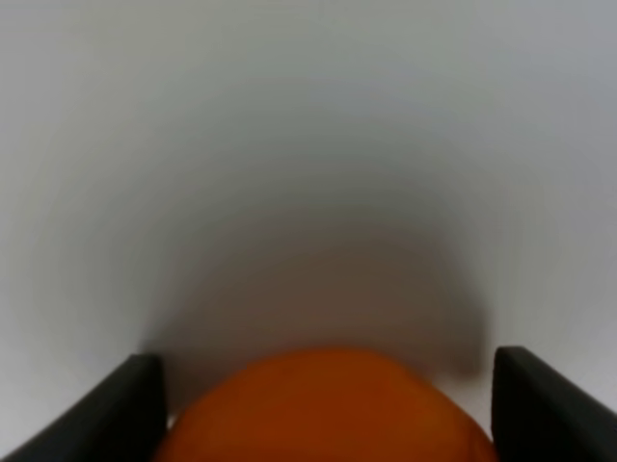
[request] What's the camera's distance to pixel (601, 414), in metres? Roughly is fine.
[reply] The camera is 0.09 metres from pixel (601, 414).
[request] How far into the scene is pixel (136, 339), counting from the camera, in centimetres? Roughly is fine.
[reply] Approximately 13 centimetres.
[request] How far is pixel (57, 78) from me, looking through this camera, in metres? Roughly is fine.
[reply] That's 0.11 metres.
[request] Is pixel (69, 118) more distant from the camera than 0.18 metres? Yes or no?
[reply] no
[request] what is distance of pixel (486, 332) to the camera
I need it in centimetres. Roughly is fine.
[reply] About 13 centimetres.
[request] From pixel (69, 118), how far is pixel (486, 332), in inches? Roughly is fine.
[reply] Straight line: 4 inches.
